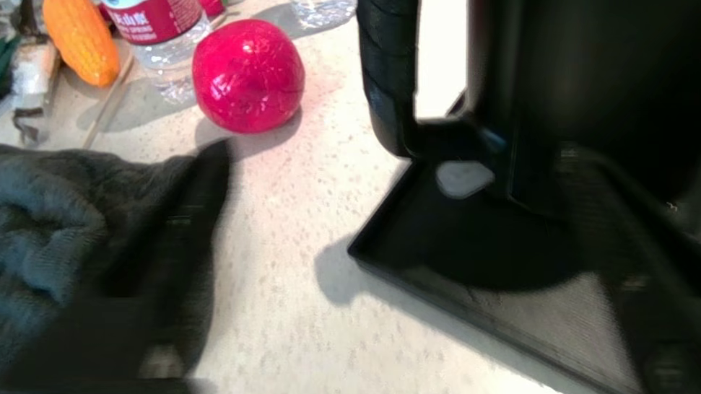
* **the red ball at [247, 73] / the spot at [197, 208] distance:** 23.4 cm
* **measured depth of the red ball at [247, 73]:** 31.6 cm
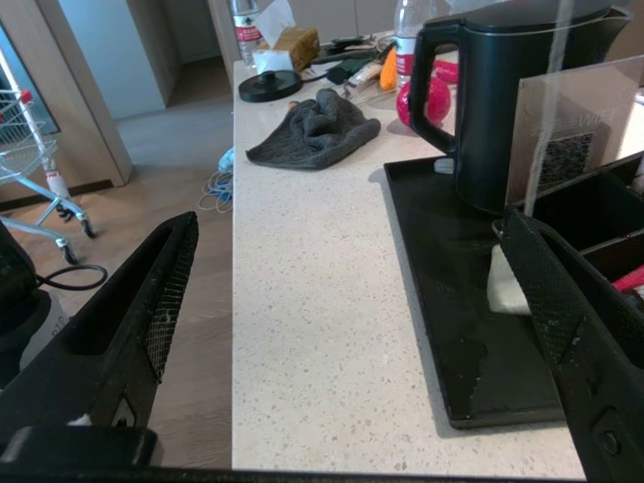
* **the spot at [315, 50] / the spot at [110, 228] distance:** 158.8 cm
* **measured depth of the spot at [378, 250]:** 48.1 cm
